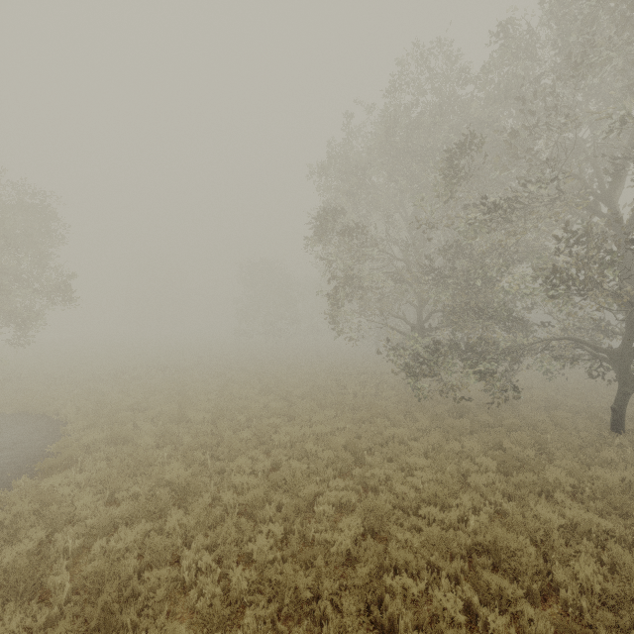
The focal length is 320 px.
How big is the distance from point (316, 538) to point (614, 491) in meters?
7.52

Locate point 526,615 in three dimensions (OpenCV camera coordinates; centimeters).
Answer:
(303, 432, 459)

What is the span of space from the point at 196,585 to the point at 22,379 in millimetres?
20810

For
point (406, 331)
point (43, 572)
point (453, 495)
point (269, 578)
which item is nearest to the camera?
point (269, 578)

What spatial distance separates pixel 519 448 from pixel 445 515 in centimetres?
523

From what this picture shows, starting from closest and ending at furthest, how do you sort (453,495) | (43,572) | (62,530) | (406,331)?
(43,572)
(62,530)
(453,495)
(406,331)

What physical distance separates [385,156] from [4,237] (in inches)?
786

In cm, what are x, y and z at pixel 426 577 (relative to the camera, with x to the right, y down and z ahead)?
(184, 436, 532)

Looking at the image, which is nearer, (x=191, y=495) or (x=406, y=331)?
(x=191, y=495)

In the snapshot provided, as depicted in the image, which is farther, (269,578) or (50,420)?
(50,420)

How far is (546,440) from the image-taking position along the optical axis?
10969 mm

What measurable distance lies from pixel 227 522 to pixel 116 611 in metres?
2.11

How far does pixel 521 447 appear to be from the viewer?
10.5 metres

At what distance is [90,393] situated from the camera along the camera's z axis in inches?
621

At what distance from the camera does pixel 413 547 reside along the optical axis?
593cm

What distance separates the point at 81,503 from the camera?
6.94m

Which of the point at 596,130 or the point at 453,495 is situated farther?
the point at 596,130

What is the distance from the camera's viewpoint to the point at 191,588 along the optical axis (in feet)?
17.2

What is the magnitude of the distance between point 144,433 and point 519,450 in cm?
1279

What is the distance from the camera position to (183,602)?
504 cm

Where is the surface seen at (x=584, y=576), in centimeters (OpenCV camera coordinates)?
(429, 415, 508)

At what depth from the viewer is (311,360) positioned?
30812 millimetres
